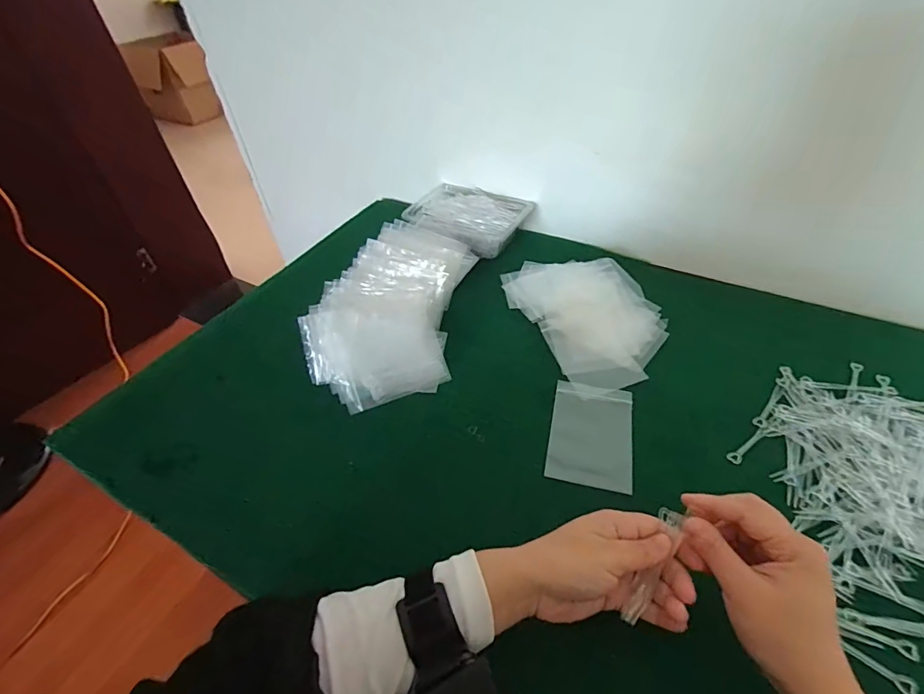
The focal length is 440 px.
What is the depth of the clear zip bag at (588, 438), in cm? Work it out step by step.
Edge pixels: (588, 385), (588, 487)
Actual span: about 10.5 cm
Apparent span = 487 - 385 = 102 px
Distance = focal length * actual span / apparent span = 440 * 10.5 / 102 = 45.3 cm
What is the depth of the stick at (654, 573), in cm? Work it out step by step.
Edge pixels: (675, 511), (632, 626)
Actual span: about 9.0 cm
Apparent span = sqrt((675 - 632)^2 + (626 - 511)^2) = 123 px
Distance = focal length * actual span / apparent span = 440 * 9.0 / 123 = 32.2 cm
